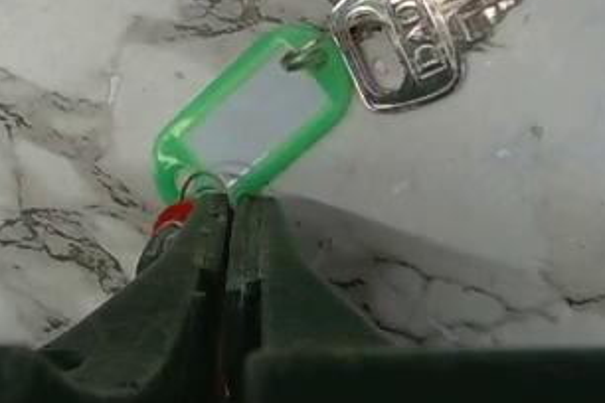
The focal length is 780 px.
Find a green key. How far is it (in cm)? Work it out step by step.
Location: (261, 111)
Edges: (211, 82), (289, 164)
Size in pixels = sqrt((289 - 211)^2 + (164 - 82)^2) = 113 px
True size ≈ 2.3 cm
Depth = focal length * true size / size in pixels = 780 * 2.3 / 113 = 15.9 cm
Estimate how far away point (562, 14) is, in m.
0.13
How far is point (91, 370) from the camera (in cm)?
7.0
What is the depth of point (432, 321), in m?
0.14
